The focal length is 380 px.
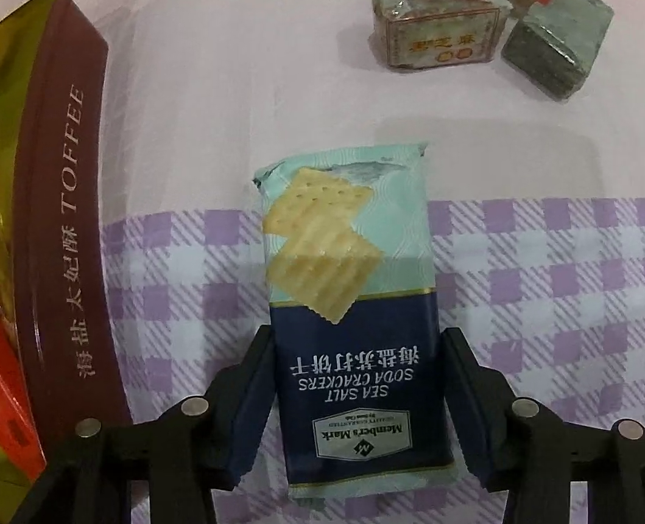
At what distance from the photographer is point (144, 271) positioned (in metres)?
0.131

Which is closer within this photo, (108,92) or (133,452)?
(133,452)

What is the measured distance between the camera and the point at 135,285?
0.130 meters

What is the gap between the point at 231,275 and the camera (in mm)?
128

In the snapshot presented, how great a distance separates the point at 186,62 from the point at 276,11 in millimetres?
47

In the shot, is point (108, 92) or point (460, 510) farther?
point (108, 92)

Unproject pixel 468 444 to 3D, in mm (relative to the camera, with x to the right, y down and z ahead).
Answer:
(33, 43, 75)

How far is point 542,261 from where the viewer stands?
0.119 metres

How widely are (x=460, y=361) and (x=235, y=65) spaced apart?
0.461 feet

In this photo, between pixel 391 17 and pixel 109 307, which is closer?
pixel 391 17

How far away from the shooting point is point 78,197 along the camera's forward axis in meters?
0.127

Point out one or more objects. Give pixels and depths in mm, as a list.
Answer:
- cloth-covered table [540,167]: 123 mm
- toffee tin [65,215]: 117 mm
- cracker pack [354,313]: 108 mm

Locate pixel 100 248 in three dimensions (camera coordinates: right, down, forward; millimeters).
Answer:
(-91, -4, 135)

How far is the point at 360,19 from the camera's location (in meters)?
0.138

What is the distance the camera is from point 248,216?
0.427 feet

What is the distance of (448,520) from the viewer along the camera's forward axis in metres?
0.109

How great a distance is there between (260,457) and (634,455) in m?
0.113

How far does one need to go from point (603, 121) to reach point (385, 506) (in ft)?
0.598
